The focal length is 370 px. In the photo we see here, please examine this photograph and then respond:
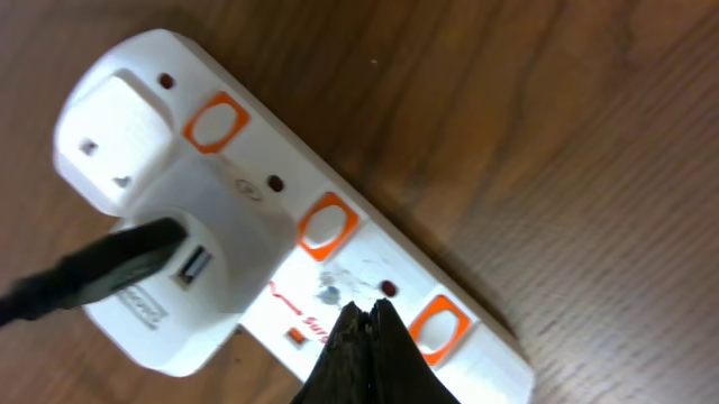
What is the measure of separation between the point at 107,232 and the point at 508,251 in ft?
0.602

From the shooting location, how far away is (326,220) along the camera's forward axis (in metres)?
0.131

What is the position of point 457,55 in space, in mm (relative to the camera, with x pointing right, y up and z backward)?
(37, 53, -134)

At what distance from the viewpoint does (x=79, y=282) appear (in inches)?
2.94

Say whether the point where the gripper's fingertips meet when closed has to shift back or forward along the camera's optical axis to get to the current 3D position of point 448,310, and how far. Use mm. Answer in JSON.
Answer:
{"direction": "forward", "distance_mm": 35}

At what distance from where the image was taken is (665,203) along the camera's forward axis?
129mm

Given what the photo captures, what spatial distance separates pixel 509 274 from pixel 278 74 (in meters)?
0.123

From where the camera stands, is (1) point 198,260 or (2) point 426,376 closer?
(2) point 426,376

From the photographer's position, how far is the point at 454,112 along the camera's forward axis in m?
0.137

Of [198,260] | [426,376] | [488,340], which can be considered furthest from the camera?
[488,340]

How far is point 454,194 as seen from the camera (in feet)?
0.468

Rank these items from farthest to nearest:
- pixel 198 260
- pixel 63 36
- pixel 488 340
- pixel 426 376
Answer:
pixel 63 36 > pixel 488 340 > pixel 198 260 > pixel 426 376

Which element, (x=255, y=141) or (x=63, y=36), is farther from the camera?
(x=63, y=36)

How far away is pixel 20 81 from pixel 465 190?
208 millimetres

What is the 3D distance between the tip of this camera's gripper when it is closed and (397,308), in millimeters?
37

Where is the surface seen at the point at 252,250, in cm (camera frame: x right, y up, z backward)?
(-3.0, -1.5, -10.5)

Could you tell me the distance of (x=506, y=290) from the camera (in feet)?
0.476

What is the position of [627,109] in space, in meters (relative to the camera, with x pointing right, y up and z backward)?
(0.095, 0.032, -0.126)

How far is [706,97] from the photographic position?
0.121 meters

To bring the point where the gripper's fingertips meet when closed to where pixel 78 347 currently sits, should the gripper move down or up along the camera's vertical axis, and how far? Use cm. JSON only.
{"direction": "down", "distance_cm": 4.4}

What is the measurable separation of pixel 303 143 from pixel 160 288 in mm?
73

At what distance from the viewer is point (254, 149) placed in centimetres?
13.2

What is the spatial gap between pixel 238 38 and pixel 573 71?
128mm

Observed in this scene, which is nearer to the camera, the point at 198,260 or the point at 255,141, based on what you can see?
the point at 198,260

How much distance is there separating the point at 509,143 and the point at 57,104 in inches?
7.87

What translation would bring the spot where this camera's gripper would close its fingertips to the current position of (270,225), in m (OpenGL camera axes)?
(-0.025, 0.027, -0.014)

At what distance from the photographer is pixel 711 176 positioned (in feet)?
0.410
